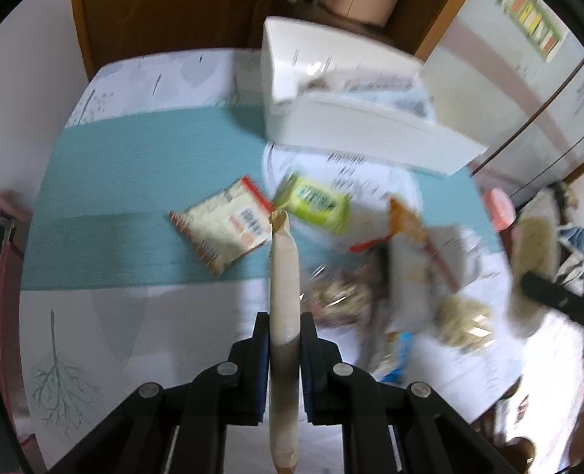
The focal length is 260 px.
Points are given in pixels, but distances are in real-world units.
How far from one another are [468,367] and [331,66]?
1.649ft

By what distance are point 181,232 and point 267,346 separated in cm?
15.5

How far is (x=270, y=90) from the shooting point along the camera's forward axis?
0.217 m

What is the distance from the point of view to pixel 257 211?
222 mm

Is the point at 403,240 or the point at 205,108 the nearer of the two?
the point at 403,240

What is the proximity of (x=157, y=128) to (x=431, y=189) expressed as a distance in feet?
1.192

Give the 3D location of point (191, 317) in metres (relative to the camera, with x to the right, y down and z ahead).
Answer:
(-0.079, 0.063, 0.182)

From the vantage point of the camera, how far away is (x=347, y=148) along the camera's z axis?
0.280m

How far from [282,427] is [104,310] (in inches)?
6.81

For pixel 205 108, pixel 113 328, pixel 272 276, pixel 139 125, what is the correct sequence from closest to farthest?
pixel 272 276 < pixel 113 328 < pixel 139 125 < pixel 205 108

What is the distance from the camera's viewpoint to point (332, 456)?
0.156 metres

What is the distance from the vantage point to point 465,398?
0.666 feet

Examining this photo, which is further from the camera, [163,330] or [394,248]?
[394,248]

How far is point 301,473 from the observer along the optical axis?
143 millimetres

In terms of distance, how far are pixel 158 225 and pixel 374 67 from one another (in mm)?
445

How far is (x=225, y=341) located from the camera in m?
0.181

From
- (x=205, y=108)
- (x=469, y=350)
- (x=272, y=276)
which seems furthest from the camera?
(x=205, y=108)

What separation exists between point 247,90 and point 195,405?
1.195 ft

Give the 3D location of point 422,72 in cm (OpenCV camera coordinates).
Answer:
(25.3, -32.0, 36.6)

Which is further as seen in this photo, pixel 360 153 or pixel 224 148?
pixel 360 153

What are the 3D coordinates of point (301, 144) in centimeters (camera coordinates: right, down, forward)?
(1.1, -10.2, 26.8)

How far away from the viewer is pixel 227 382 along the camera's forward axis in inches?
2.49

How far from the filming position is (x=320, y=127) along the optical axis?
0.795 ft
